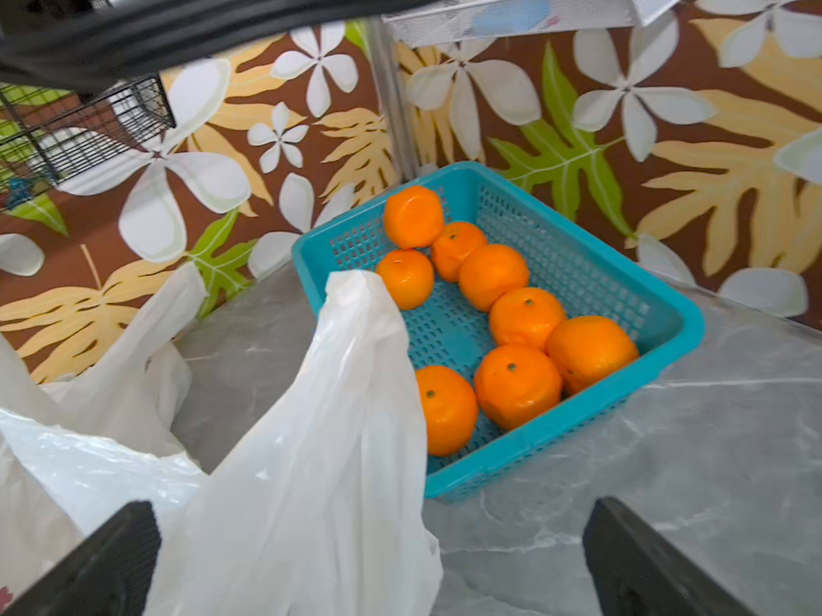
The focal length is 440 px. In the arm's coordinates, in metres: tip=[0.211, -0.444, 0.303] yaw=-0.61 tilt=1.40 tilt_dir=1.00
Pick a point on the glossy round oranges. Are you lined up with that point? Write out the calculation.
Glossy round oranges: at (517, 324)
Where the gripper would land if lowered straight down: below the image
Gap right in the image ≈ 0.097 m
Gap up in the image ≈ 0.273 m
Image right, in the arm's axes = (cos(yaw), sin(yaw)) = (cos(-0.61), sin(-0.61)) = (0.820, -0.573)
Image up, in the arm's axes = (-sin(yaw), cos(yaw)) = (0.573, 0.820)
Move = gap right × image right + gap up × image up = 0.097 × (0.820, -0.573) + 0.273 × (0.573, 0.820) = (0.236, 0.168) m
New position = tip + move = (0.211, -0.444) + (0.236, 0.168) = (0.447, -0.276) m
Distance to move = √(0.236² + 0.168²) = 0.290 m
Lined up (within 0.02 m)? 0.290 ≥ 0.02, so no
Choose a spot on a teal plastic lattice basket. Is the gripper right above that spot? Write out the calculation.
Teal plastic lattice basket: at (688, 324)
Where the gripper would land if lowered straight down: below the image
Gap right in the image ≈ 0.199 m
Gap up in the image ≈ 0.192 m
Image right, in the arm's axes = (cos(yaw), sin(yaw)) = (cos(-0.61), sin(-0.61)) = (0.820, -0.573)
Image up, in the arm's axes = (-sin(yaw), cos(yaw)) = (0.573, 0.820)
Move = gap right × image right + gap up × image up = 0.199 × (0.820, -0.573) + 0.192 × (0.573, 0.820) = (0.273, 0.043) m
New position = tip + move = (0.211, -0.444) + (0.273, 0.043) = (0.484, -0.401) m
Distance to move = √(0.273² + 0.043²) = 0.276 m
Lined up (within 0.02 m)? 0.276 ≥ 0.02, so no
